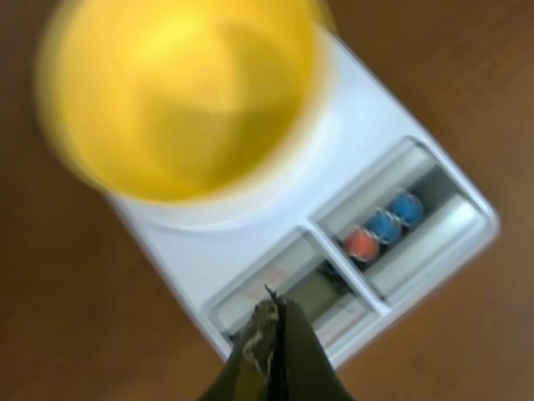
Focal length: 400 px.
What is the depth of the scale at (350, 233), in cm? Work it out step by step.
Actual size ≈ 15.7 cm
Opposite edges: (184, 309), (424, 129)
Size in pixels = √((424 − 184)² + (309 − 129)²) = 300 px
Depth = focal length × actual size ÷ size in pixels = 400 × 15.7 ÷ 300 = 20.9 cm
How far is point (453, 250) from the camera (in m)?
0.199
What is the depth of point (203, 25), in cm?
20.7
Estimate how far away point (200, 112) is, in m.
0.207
